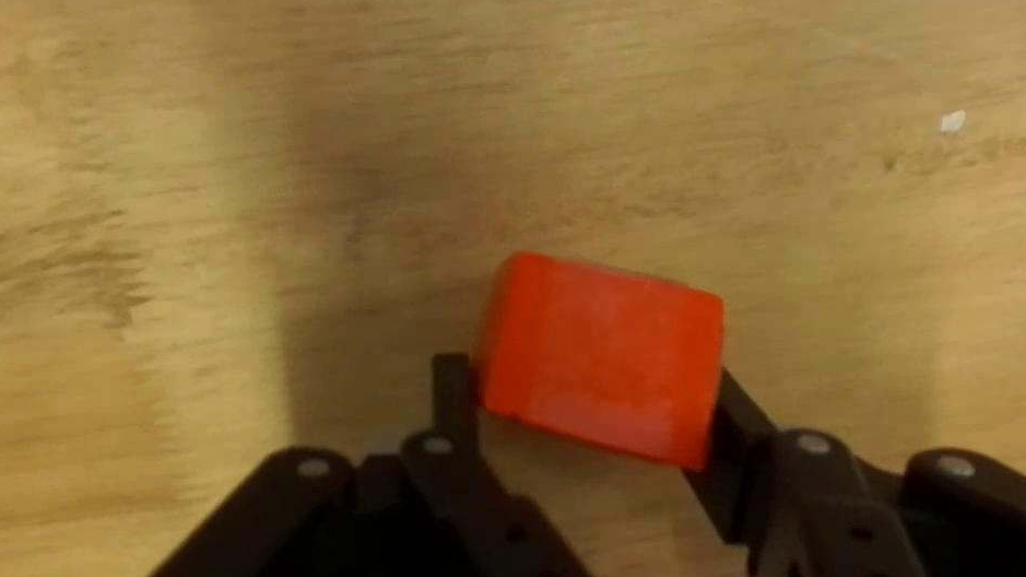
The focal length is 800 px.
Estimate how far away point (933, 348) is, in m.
0.178
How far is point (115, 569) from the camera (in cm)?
19.3
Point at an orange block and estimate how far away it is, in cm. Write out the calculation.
Pixel: (603, 361)
Opposite edges: (583, 440), (623, 271)
Size in the image = sqrt((623 - 583)**2 + (440 - 271)**2) = 174 px
Actual size ~ 3.1 cm
Depth = focal length * actual size / size in the image = 800 * 3.1 / 174 = 14.3 cm
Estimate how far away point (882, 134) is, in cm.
16.6
